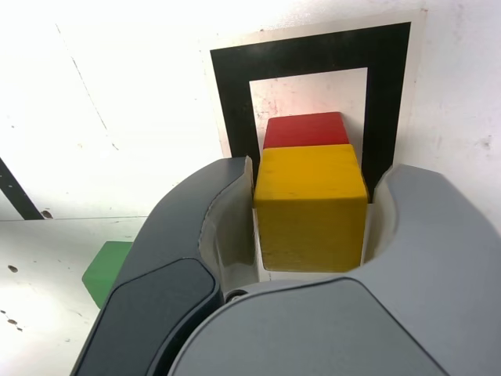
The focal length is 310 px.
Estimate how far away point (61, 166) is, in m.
0.216
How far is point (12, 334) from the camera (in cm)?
38.6
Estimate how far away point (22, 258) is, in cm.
28.8
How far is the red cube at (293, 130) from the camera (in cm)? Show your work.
Physical span: about 4.0 cm
Opposite edges: (265, 132), (344, 127)
Span in pixels = sqrt((344 - 265)^2 + (132 - 127)^2) = 79 px
Distance from the camera = focal length * physical span / span in pixels = 310 * 4.0 / 79 = 15.7 cm
